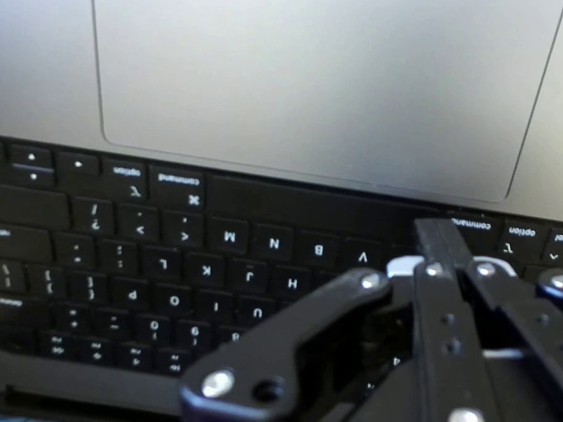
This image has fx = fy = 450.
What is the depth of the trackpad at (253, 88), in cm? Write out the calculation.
Actual size: about 16.0 cm
Endpoints: (101, 88), (536, 88)
Size in pixels = 536 - 101 = 435 px
Distance from the camera = focal length * actual size / size in pixels = 450 * 16.0 / 435 = 16.6 cm
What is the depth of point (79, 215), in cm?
19.2
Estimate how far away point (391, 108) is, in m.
0.168
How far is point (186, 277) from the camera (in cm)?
20.3
